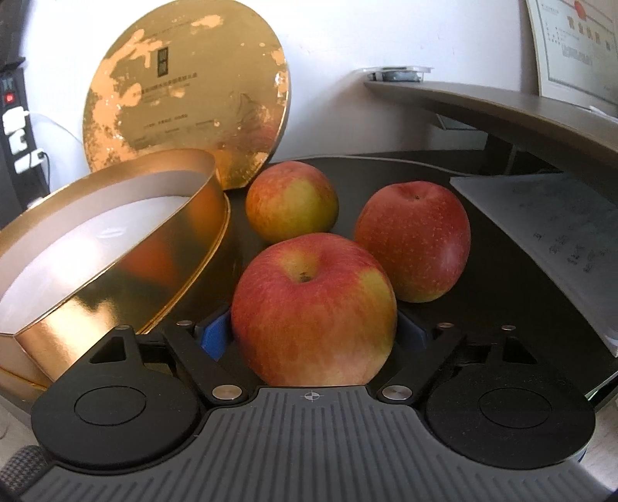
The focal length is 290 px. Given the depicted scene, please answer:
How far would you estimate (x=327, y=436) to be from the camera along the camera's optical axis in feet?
0.155

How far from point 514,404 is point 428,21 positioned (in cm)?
53.4

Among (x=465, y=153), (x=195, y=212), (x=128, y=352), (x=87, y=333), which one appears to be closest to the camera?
(x=128, y=352)

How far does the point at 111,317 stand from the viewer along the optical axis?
0.395ft

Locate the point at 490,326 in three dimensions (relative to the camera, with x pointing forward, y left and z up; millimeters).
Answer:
(174, -123, -55)

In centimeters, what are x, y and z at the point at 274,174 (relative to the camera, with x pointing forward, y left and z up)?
(25.5, 3.9, 6.8)

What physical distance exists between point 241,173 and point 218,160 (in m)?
0.039

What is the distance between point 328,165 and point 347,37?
0.223 metres

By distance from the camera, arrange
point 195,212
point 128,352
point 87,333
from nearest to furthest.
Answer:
point 128,352 → point 87,333 → point 195,212

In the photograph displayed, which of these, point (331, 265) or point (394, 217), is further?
point (394, 217)

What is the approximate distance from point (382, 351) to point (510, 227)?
9.65 inches

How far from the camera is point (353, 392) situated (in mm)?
61

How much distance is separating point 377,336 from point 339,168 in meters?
0.361

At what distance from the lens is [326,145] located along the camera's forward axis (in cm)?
48.6

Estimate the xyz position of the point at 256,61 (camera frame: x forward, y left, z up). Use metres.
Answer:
(0.326, 0.081, 0.252)

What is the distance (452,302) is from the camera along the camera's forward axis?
0.199 meters

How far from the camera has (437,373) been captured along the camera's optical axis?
0.065 meters

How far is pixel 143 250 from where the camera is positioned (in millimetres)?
137

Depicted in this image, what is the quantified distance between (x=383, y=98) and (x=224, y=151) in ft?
0.912

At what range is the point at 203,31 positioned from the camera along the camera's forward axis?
0.999ft

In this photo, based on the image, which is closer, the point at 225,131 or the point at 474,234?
the point at 474,234

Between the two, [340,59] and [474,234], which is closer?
[474,234]

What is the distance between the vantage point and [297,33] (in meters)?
0.367
